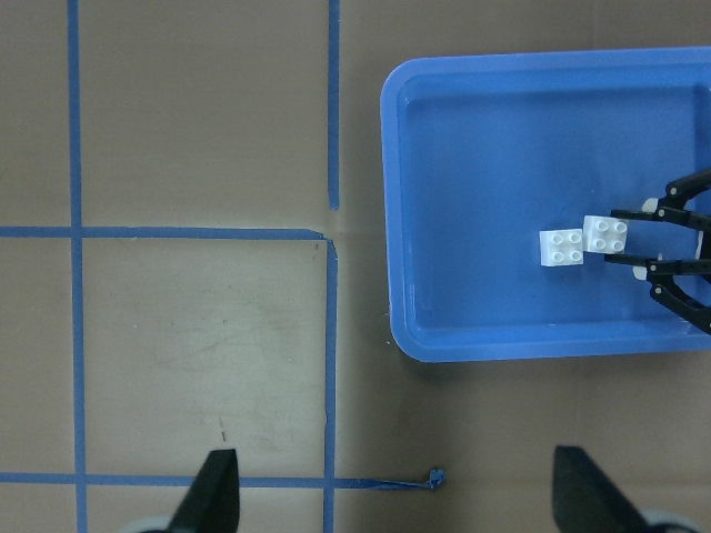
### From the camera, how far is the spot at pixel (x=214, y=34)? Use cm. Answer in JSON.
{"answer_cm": 47.4}

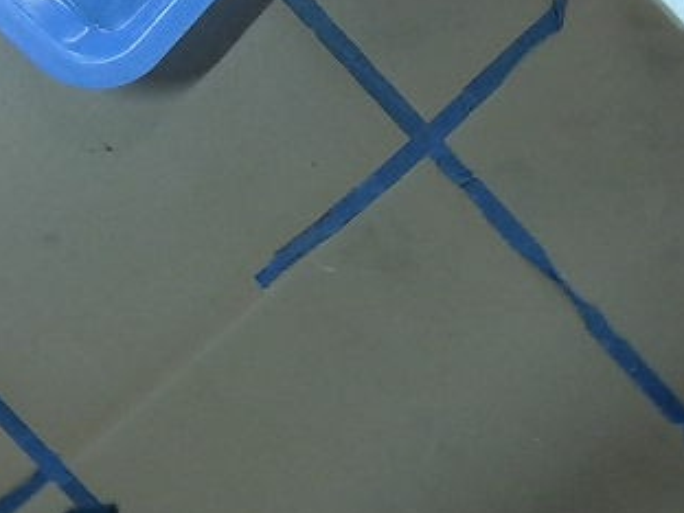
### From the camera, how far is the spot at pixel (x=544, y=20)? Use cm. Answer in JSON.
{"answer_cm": 43.3}

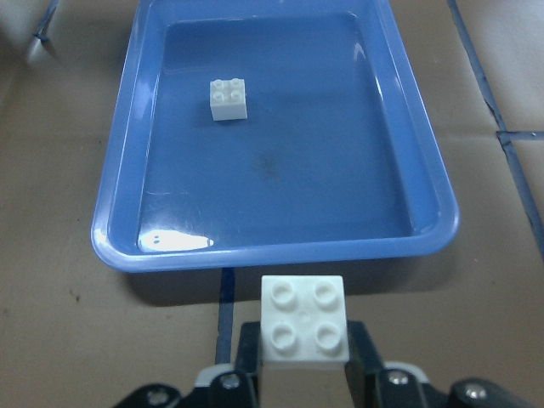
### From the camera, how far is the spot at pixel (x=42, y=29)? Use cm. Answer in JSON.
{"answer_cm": 45.5}

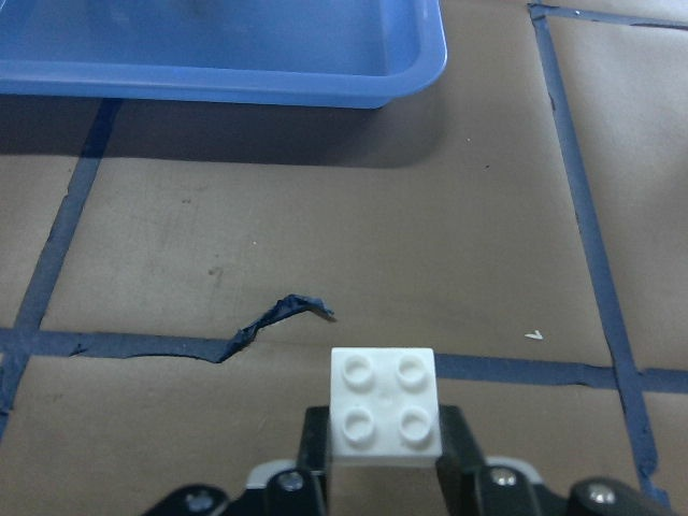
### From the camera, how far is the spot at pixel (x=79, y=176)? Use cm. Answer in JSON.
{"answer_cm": 23.1}

